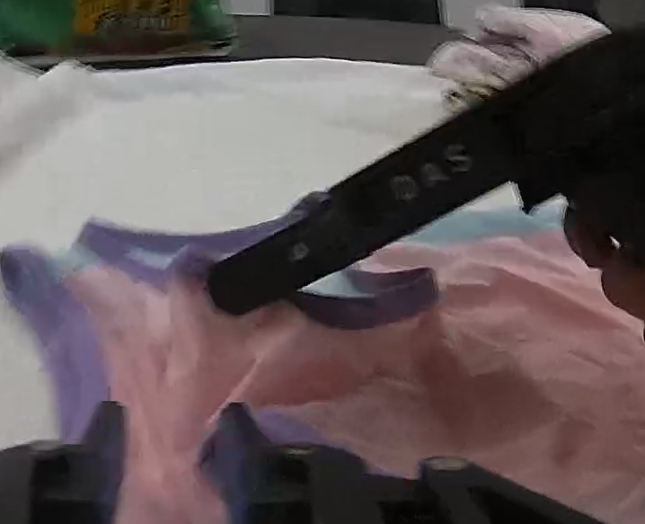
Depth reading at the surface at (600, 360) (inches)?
The depth is 10.3 inches.

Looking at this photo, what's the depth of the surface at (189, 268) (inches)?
Approximately 8.9 inches.

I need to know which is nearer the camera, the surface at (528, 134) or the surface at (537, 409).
the surface at (528, 134)

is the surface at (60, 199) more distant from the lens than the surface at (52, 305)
yes

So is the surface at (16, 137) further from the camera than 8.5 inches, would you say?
yes

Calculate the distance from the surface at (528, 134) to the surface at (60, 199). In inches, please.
The distance is about 10.7 inches.

